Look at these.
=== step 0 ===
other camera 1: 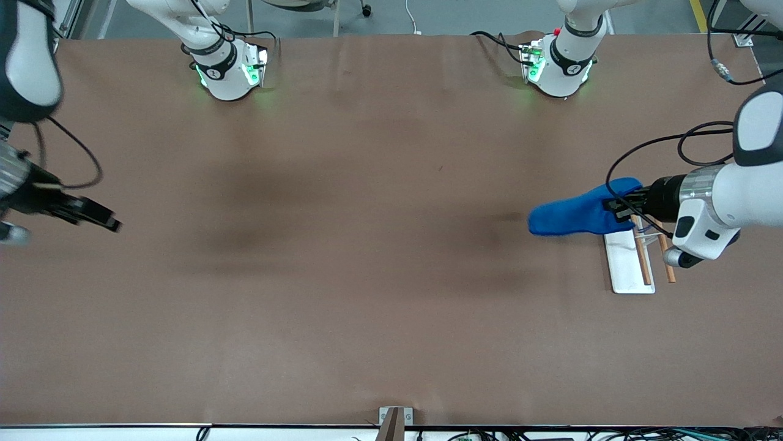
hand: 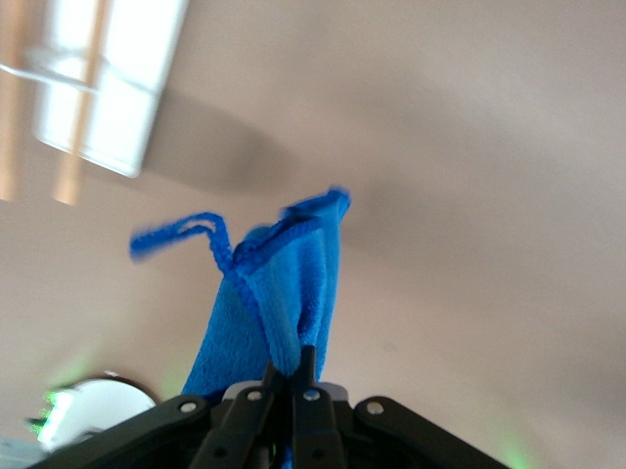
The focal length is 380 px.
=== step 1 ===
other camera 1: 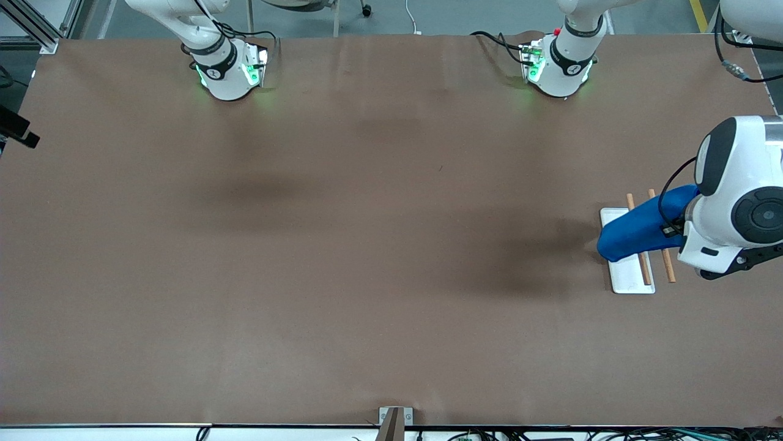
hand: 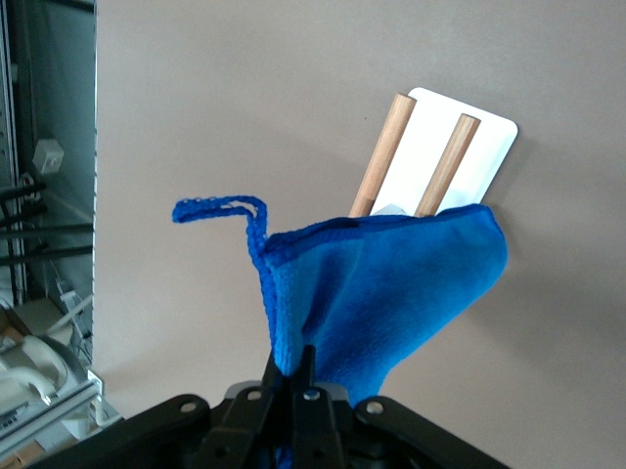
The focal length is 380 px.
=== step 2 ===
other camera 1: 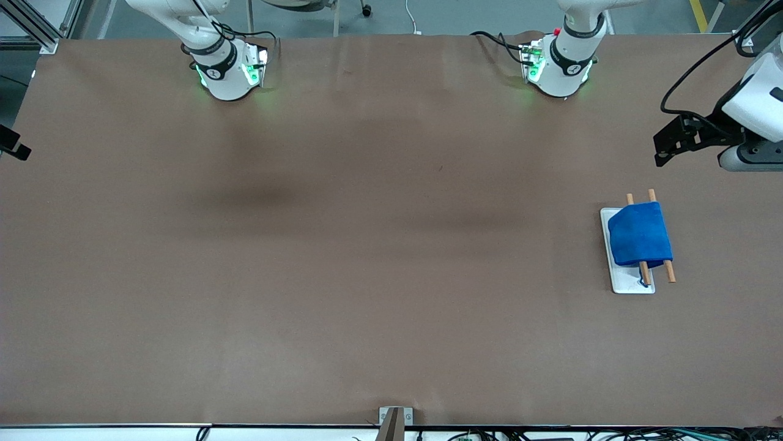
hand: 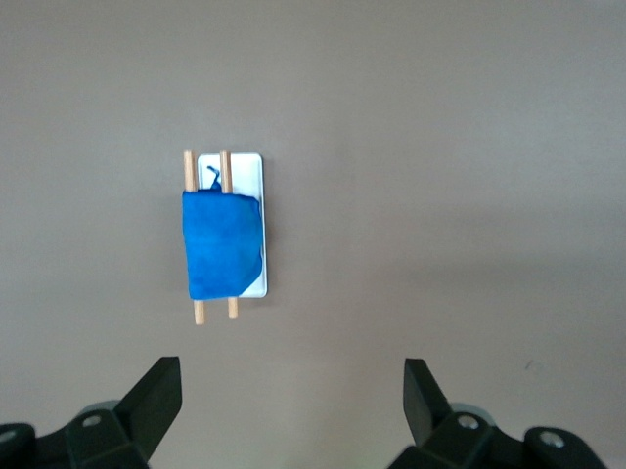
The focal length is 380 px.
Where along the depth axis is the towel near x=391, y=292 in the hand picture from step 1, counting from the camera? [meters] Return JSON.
{"estimate_m": 0.184}
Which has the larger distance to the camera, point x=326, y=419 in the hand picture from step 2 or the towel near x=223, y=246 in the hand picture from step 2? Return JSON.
{"estimate": "point x=326, y=419 in the hand picture from step 2"}
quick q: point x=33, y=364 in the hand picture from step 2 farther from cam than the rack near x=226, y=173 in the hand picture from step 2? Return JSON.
{"estimate": true}
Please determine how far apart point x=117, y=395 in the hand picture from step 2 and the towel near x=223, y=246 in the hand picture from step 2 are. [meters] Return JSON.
{"estimate_m": 0.419}
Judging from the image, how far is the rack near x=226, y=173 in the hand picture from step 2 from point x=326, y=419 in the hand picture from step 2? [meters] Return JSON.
{"estimate_m": 0.472}
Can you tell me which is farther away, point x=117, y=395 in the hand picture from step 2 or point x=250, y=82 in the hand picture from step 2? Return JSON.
{"estimate": "point x=117, y=395 in the hand picture from step 2"}
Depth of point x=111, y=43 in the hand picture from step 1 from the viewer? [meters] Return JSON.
{"estimate_m": 0.565}
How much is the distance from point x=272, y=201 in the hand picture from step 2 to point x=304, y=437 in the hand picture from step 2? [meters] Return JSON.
{"estimate_m": 0.435}
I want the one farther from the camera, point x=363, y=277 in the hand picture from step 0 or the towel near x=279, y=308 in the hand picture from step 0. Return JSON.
{"estimate": "point x=363, y=277 in the hand picture from step 0"}
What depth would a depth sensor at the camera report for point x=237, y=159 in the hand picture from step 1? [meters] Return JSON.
{"estimate_m": 0.507}
